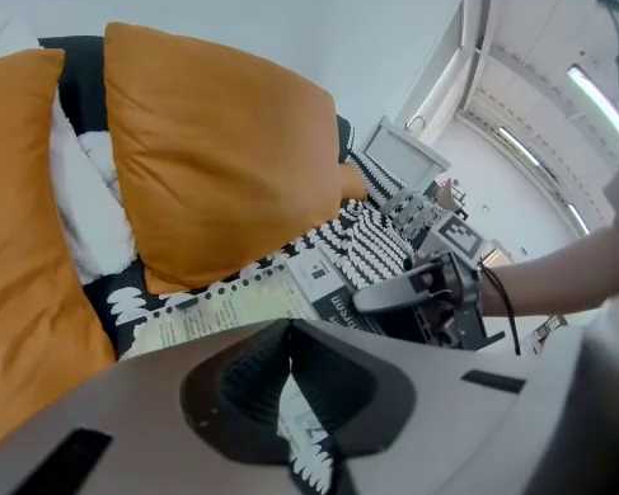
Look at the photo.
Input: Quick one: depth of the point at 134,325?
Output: 0.171 metres
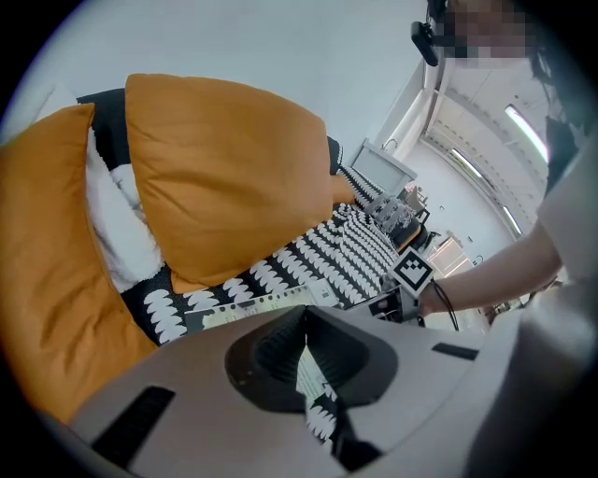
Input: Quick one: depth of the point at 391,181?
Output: 0.977 metres
